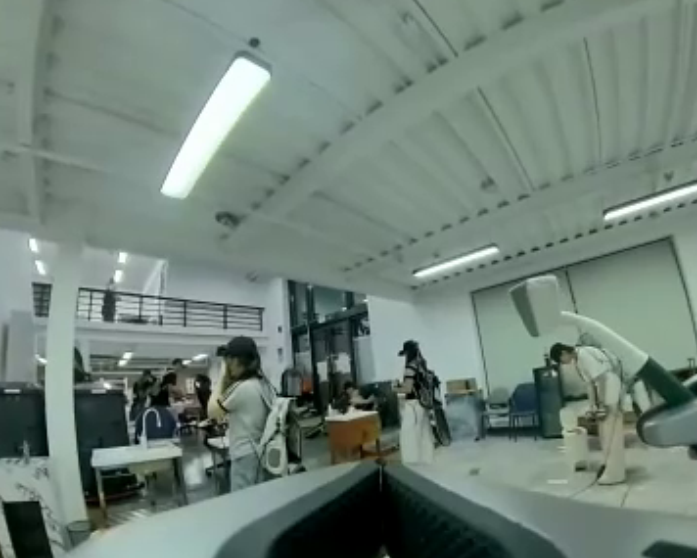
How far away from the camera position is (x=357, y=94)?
1.75 metres

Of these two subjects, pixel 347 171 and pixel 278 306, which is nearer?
pixel 347 171

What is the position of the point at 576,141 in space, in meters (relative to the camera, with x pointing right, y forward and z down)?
(1.892, 2.034, -1.241)

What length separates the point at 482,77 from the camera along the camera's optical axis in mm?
1404

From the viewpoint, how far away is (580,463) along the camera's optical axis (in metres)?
2.09

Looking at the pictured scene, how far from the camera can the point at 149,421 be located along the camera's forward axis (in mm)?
2311

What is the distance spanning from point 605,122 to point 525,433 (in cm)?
425.9

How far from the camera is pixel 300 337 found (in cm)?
518.7

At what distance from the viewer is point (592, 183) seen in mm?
2404

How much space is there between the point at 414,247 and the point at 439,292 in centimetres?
142.1

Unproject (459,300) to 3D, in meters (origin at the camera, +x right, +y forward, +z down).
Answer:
(1.857, 4.758, 0.340)

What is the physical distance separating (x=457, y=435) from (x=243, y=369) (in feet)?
13.31

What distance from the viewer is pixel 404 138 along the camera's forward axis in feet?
6.98

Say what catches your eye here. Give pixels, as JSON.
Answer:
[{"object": "point", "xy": [382, 474]}]

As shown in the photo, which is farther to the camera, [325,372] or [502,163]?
[325,372]

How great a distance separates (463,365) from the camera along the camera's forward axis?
450.0cm

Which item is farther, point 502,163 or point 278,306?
point 278,306

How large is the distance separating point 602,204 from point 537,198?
1.18 m
